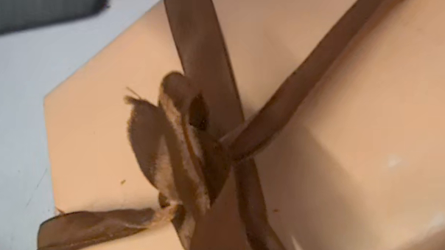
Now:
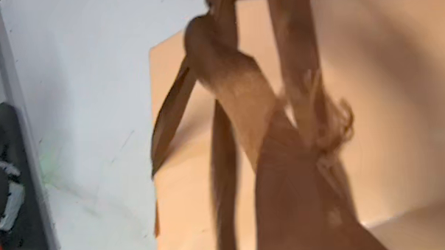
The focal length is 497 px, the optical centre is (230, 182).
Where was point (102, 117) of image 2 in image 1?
[12, 156]
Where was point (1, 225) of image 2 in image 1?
out of view
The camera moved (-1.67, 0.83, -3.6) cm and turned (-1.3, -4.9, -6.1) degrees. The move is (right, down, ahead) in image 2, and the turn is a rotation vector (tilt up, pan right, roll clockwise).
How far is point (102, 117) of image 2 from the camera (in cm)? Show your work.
Match in image 1: (12, 156)
Lens distortion: small
Corrected for the turn = (12, 156) rotated by (1.3, 4.9, 6.1) degrees = (65, 126)
Disparity in x = 65 - 102 = -37 px
Pixels from centre = 65 - 230 = -165 px
Depth = (focal length * move right - pixels from centre * move ahead) / disparity = (497 * (-1.67) - (-165) * (-3.6)) / (-37) = (-829.99 - 594) / (-37) = -1423.99 / (-37) = 38.5 cm
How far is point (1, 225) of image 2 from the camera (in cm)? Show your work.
Match in image 1: out of view, so can't triangulate
Depth by eye ≈ 38.2 cm
